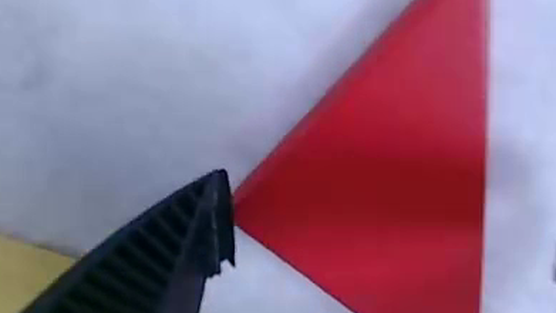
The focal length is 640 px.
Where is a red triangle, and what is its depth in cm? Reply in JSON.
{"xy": [366, 198], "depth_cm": 11.9}
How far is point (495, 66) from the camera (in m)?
0.12
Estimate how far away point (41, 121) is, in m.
0.13
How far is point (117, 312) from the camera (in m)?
0.09
